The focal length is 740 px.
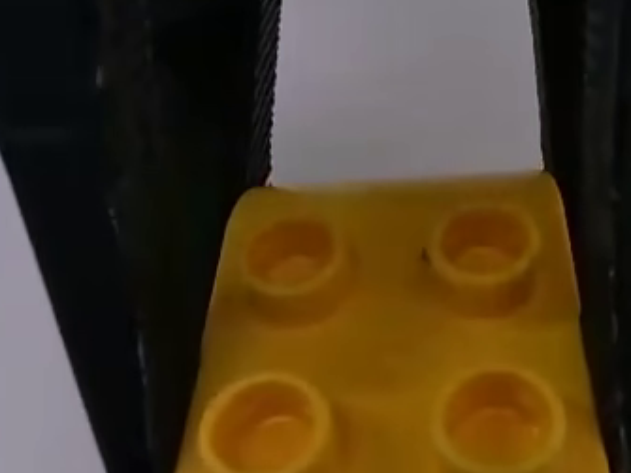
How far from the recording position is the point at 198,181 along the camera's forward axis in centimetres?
7.3

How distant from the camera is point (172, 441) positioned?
6.1 centimetres

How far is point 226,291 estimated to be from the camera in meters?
0.070

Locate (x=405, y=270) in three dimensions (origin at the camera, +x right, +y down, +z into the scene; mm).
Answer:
(8, 3, 68)

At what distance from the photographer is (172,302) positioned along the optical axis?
0.061m

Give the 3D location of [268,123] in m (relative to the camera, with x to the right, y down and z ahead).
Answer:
(-0.006, -0.015, 0.099)

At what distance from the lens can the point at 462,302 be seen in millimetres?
64

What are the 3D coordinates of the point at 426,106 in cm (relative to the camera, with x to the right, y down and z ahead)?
(2.5, -2.9, 16.5)

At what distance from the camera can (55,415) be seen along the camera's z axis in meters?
0.130

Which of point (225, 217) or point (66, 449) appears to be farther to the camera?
point (66, 449)

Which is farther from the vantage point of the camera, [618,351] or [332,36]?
[332,36]

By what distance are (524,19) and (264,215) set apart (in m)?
0.133

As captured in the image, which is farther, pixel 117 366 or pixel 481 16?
pixel 481 16

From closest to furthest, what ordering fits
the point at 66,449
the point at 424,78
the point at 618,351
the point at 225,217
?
the point at 618,351, the point at 225,217, the point at 66,449, the point at 424,78

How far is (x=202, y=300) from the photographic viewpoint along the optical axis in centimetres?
6.8

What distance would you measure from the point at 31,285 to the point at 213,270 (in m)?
0.091

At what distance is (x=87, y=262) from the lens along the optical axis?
0.182 ft

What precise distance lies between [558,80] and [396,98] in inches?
3.52

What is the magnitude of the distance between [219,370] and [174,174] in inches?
0.69

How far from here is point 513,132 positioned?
0.154m

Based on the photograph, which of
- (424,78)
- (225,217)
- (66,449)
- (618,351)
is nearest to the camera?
(618,351)
